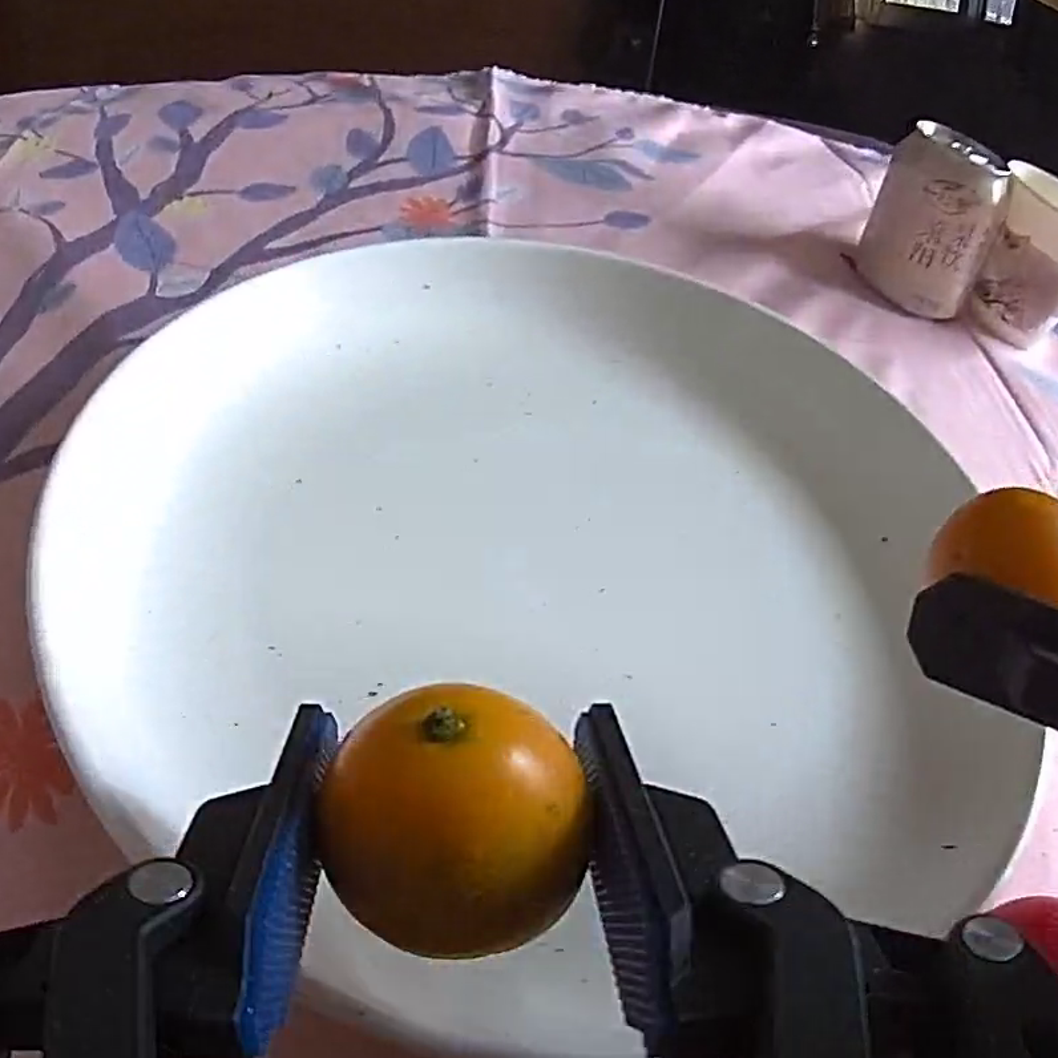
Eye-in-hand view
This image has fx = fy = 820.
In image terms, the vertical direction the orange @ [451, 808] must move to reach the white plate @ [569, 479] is up.
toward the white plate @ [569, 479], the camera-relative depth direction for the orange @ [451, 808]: farther
